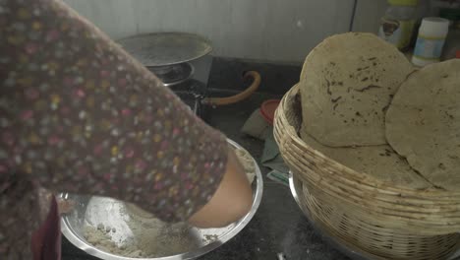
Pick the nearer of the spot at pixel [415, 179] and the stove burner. The spot at pixel [415, 179].
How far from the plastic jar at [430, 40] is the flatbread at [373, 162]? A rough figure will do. 382 mm.
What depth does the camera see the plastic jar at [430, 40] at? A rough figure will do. 1248 mm.
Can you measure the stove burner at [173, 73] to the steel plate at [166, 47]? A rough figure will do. 125 mm.
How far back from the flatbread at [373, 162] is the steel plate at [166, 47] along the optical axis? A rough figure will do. 394 mm.
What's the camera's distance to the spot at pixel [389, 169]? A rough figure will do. 1034 mm.
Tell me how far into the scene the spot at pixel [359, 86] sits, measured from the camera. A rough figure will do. 1130 mm.
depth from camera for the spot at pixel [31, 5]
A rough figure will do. 704 mm.
